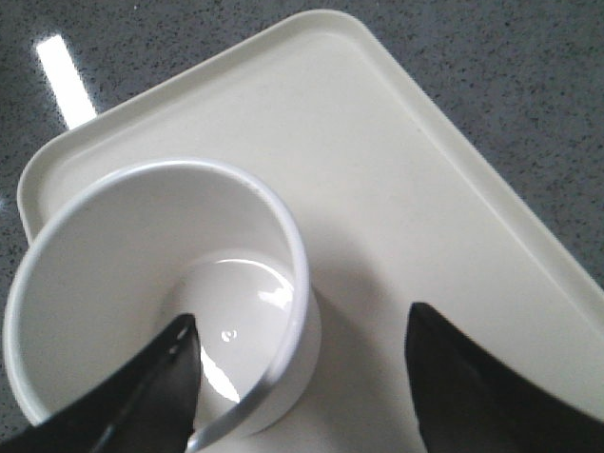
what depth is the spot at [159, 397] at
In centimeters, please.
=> 8.4 cm
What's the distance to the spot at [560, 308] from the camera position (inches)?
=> 8.3 in
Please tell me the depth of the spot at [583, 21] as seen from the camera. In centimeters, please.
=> 27.5 cm
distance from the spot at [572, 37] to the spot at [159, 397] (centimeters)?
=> 29.6 cm
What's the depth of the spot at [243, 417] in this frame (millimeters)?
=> 130 mm
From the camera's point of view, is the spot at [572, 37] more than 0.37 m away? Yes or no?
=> no
